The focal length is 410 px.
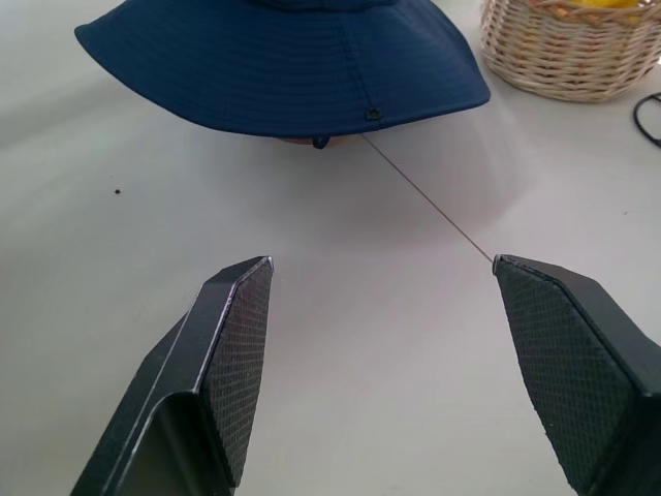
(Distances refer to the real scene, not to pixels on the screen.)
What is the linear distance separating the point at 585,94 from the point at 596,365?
1.591ft

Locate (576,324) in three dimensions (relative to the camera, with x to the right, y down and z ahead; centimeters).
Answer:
(4.2, 1.3, 6.8)

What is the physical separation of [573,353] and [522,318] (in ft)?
0.066

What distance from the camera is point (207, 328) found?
0.067 m

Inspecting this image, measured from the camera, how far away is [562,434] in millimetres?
73

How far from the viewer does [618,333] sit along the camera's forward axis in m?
0.064

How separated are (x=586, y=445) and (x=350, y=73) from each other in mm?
260

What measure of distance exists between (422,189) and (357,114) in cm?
14.0

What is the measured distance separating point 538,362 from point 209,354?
64 mm

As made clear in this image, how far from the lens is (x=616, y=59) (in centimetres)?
41.3

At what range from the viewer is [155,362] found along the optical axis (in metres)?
0.062

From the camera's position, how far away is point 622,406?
0.191 ft

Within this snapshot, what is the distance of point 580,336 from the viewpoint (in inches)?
2.64

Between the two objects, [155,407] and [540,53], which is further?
[540,53]

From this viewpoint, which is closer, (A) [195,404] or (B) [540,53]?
(A) [195,404]

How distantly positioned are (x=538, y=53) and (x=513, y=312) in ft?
1.466

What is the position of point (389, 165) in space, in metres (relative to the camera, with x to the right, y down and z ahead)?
(0.061, -0.080, 0.400)

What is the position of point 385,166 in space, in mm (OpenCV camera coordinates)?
(57, -79, 400)

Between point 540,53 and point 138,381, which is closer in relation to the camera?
point 138,381

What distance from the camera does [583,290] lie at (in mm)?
73

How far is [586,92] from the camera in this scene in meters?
0.441
